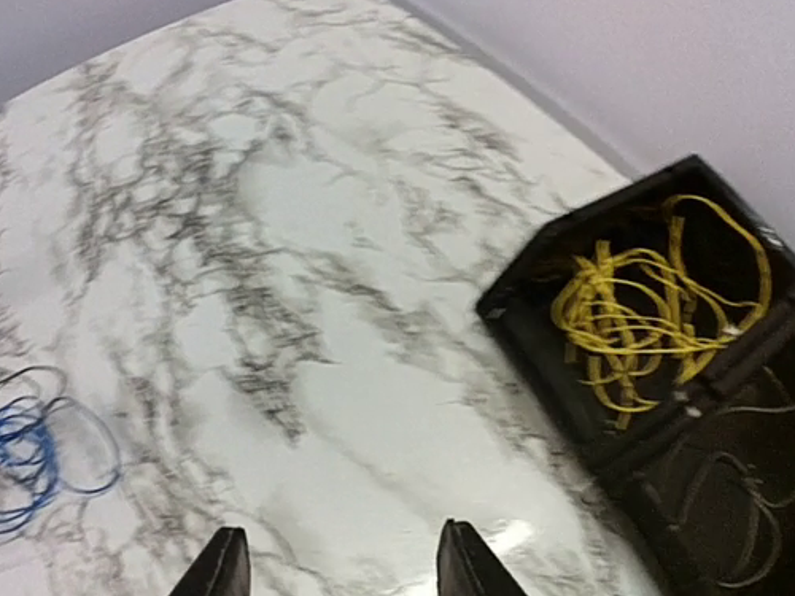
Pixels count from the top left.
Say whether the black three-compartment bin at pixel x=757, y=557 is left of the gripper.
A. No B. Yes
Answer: A
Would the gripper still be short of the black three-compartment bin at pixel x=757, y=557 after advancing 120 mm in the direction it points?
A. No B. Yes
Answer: A
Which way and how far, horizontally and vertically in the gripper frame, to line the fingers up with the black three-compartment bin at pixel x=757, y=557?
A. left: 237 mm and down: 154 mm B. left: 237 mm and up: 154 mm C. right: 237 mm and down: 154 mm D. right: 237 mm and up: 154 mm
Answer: C
